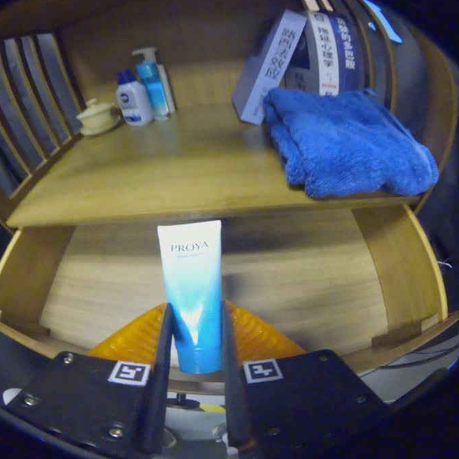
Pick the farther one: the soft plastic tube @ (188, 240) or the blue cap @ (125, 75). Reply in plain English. Of the soft plastic tube @ (188, 240) and the blue cap @ (125, 75), the one farther from the camera is the blue cap.
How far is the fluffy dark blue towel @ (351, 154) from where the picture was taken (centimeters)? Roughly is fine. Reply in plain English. The depth of the fluffy dark blue towel @ (351, 154) is 14 centimeters.
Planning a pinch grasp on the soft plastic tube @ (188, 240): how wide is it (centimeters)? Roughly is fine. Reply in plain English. A grasp on the soft plastic tube @ (188, 240) requires a jaw opening of about 3 centimeters.
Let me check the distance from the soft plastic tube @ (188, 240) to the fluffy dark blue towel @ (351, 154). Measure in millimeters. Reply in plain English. Straight-line distance, the soft plastic tube @ (188, 240) to the fluffy dark blue towel @ (351, 154): 151 millimeters.
